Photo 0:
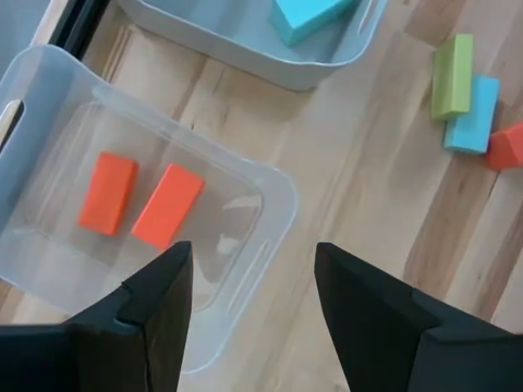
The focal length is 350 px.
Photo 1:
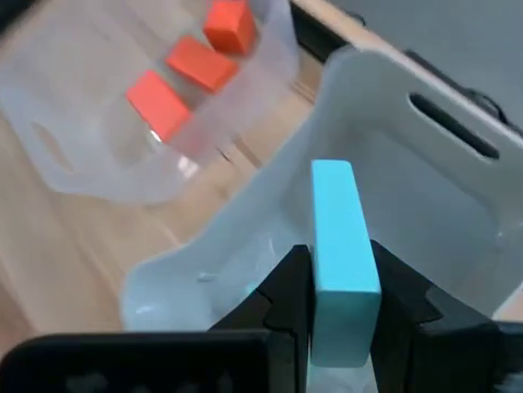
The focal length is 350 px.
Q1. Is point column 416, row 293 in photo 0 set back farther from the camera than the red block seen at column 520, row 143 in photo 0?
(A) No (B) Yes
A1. A

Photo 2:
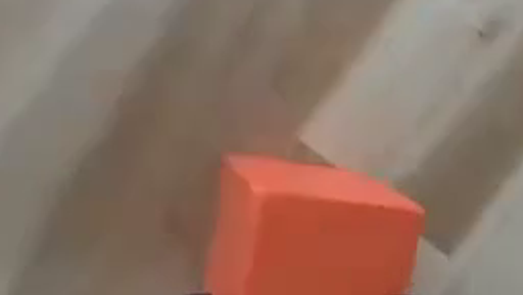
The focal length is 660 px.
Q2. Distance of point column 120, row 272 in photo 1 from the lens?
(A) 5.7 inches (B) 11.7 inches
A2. B

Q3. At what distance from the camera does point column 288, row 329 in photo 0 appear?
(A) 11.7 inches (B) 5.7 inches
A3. A

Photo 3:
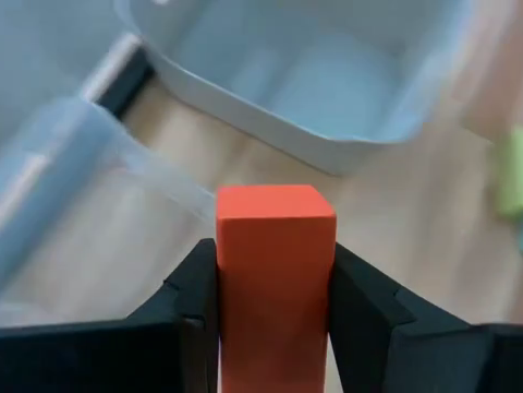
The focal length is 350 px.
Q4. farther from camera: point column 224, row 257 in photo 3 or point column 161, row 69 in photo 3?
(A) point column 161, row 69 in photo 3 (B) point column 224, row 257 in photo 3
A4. A

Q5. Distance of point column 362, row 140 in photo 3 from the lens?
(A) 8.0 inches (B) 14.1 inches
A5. A

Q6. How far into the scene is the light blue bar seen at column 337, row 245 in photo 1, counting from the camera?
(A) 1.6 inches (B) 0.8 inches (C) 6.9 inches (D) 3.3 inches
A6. D

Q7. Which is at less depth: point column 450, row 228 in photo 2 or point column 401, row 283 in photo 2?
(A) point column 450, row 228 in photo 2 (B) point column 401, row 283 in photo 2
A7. B

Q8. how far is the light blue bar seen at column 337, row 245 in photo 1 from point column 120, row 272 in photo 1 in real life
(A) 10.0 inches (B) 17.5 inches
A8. A

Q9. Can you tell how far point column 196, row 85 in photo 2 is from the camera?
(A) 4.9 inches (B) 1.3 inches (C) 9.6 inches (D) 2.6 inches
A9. A

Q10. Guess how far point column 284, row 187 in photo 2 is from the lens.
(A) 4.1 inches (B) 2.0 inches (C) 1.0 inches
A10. A

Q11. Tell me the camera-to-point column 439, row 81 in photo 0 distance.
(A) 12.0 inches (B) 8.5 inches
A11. A

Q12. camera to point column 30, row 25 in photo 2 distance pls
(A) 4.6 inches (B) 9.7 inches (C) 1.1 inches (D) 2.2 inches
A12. A

